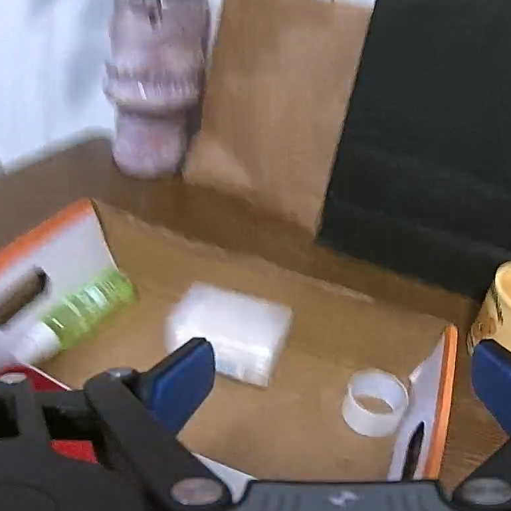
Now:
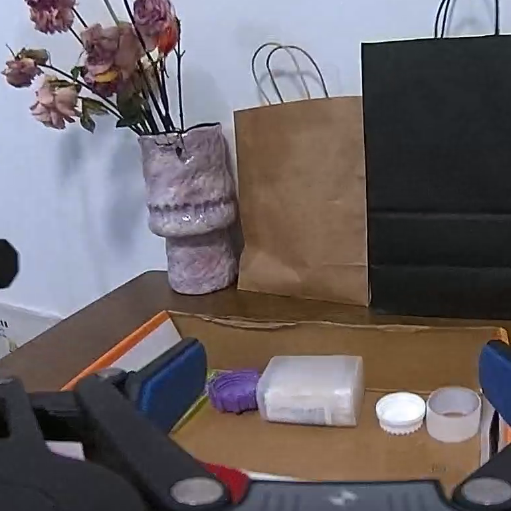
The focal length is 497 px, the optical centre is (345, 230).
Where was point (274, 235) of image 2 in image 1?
[235, 130]
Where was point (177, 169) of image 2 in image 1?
[147, 35]
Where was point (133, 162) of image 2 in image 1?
[103, 15]
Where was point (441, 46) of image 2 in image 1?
out of view
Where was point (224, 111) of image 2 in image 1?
out of view
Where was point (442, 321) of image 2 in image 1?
[389, 274]
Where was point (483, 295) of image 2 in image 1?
[440, 261]
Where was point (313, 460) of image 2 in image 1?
[214, 418]
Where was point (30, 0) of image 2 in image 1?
out of view
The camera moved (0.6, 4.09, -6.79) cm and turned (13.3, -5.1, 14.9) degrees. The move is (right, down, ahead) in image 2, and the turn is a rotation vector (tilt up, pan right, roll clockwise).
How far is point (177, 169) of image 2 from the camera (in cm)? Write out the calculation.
In image 1: (147, 35)
Lens distortion: too large to triangulate
Depth by eye ≈ 64.4 cm
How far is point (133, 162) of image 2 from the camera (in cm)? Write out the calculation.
In image 1: (103, 15)
Lens distortion: too large to triangulate
Depth by eye ≈ 81.6 cm
